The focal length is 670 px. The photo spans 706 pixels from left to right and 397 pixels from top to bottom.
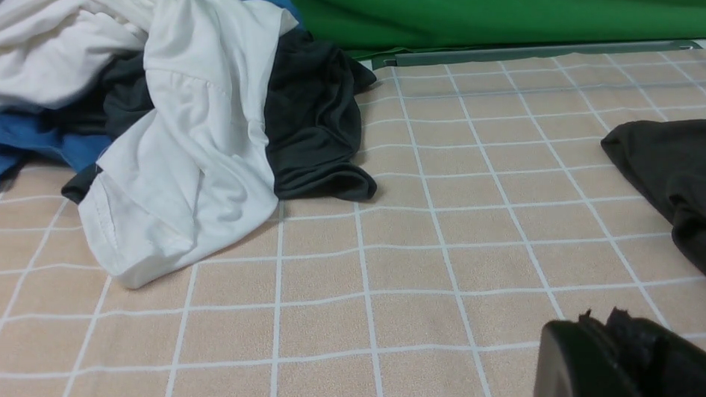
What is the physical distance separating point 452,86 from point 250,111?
192 mm

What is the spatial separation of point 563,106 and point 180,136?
0.294 meters

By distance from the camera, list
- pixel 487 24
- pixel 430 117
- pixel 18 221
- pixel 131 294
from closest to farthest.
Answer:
pixel 131 294, pixel 18 221, pixel 430 117, pixel 487 24

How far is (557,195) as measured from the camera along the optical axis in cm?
42.8

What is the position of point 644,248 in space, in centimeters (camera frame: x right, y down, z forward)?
(16.2, 2.8, 38.2)

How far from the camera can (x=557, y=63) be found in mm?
598

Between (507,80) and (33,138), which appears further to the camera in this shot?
(507,80)

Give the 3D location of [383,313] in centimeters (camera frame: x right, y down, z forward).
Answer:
(1.6, 5.8, 34.0)

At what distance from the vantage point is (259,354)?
12.59 inches

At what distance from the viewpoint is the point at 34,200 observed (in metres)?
0.435

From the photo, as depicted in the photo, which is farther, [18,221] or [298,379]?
[18,221]

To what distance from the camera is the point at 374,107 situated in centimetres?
53.5

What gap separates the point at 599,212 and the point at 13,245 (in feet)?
1.146

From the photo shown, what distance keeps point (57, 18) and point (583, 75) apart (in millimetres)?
417

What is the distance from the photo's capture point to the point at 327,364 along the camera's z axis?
314 millimetres

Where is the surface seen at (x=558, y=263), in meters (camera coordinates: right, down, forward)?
(0.112, 0.036, 0.372)

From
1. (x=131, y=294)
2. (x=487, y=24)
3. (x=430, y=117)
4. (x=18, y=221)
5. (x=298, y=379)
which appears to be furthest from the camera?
(x=487, y=24)

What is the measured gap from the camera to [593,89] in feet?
1.806

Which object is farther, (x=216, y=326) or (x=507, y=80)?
(x=507, y=80)

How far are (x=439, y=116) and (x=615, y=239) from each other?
7.06 inches

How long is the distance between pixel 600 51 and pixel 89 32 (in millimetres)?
435

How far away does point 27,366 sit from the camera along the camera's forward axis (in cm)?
31.6

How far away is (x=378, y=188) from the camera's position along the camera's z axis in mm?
437
